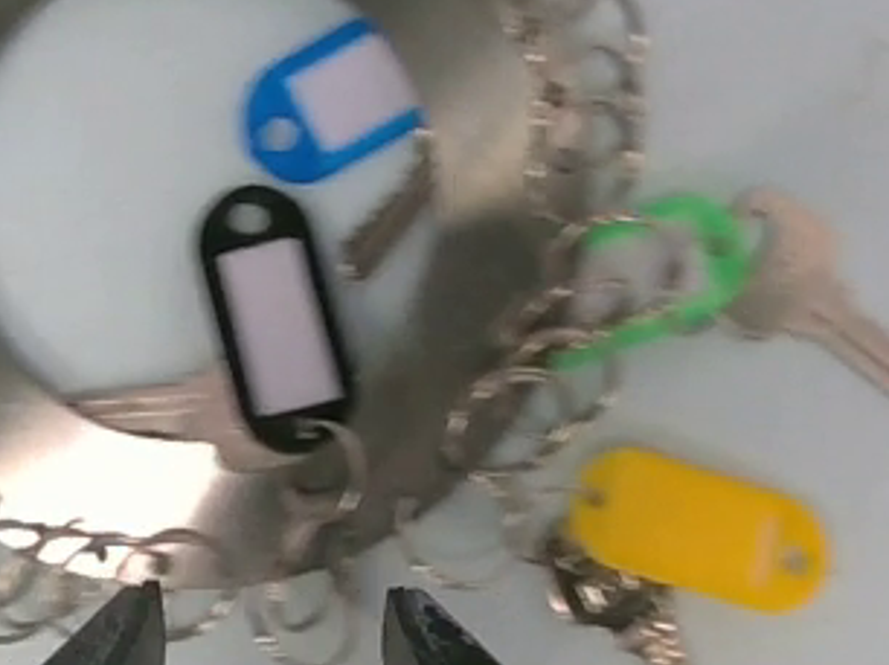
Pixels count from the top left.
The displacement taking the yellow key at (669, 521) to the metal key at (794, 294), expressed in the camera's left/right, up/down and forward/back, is 0.024 m to the right, 0.041 m up and 0.002 m forward.
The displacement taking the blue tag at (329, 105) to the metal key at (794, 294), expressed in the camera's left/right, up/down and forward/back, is 0.085 m to the right, 0.033 m down and 0.003 m forward.
